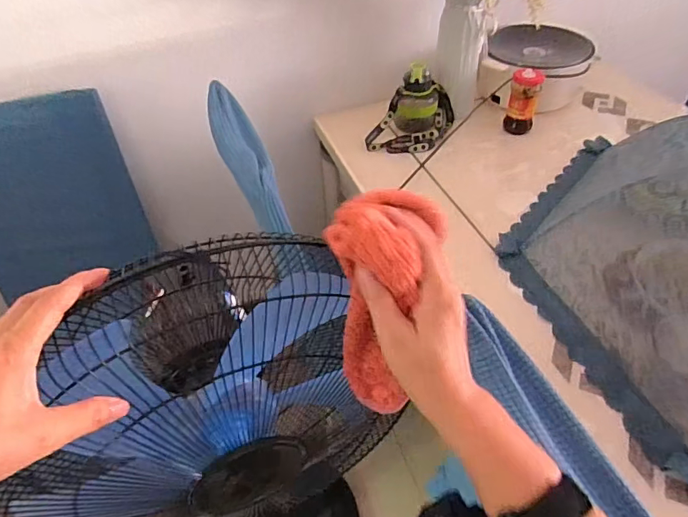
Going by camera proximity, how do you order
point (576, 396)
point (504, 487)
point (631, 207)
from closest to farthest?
1. point (504, 487)
2. point (576, 396)
3. point (631, 207)

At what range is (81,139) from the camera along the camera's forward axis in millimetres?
1017

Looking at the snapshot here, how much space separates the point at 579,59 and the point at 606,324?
78.2 cm

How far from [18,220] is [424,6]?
3.462 ft

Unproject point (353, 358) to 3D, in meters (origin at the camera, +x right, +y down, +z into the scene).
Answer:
(0.006, 0.079, 0.388)

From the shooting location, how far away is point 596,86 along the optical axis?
62.60 inches

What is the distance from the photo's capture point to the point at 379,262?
13.12 inches

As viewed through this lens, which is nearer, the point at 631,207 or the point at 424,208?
the point at 424,208

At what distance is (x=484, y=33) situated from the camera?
3.667 feet

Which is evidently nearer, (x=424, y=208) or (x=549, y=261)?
(x=424, y=208)

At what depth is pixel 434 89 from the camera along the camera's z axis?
1.16 m

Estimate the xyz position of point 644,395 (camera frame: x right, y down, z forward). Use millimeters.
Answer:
(402, 183, 678)

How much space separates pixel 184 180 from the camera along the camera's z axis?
4.283 feet

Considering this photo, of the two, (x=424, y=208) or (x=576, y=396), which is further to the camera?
(x=576, y=396)

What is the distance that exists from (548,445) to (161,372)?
0.36m

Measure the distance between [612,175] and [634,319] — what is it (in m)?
0.35

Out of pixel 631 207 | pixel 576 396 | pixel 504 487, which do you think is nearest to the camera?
pixel 504 487

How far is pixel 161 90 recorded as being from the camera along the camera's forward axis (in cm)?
115.5

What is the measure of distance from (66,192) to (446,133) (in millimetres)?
890

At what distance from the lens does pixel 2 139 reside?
0.97m

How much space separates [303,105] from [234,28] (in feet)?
0.85

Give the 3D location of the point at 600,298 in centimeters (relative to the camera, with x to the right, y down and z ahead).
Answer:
(38.5, 5.9, 75.4)

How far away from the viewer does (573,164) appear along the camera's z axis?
109.6 cm
